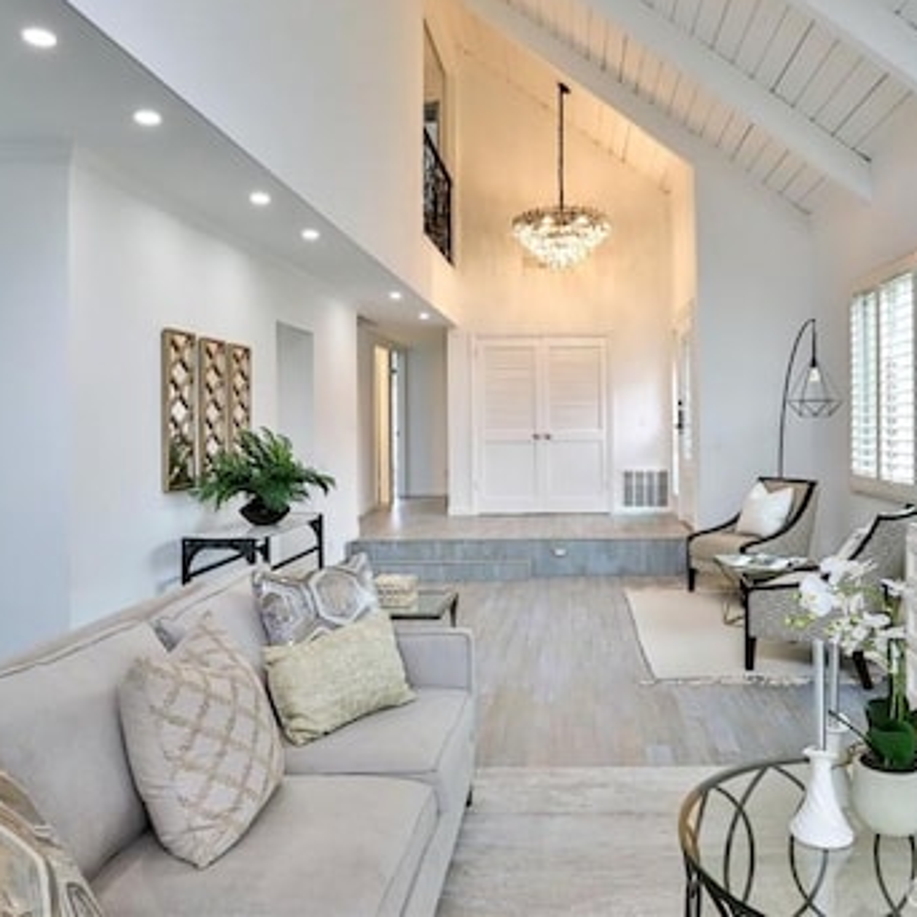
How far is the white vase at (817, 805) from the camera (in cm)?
178.8
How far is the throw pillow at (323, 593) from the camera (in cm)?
259.0
